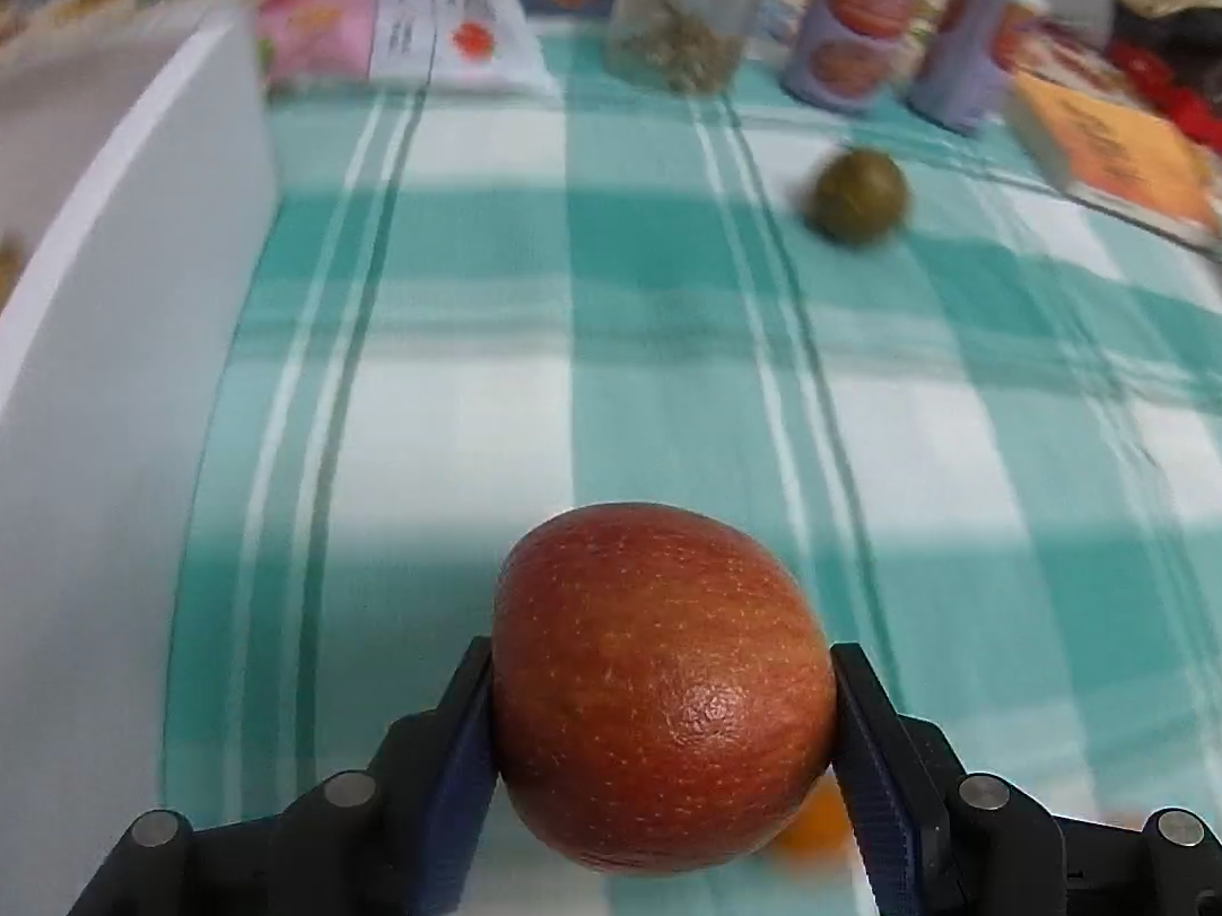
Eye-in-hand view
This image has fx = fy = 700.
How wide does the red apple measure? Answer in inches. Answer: 2.0 inches
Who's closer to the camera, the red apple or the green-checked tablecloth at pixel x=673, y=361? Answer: the red apple
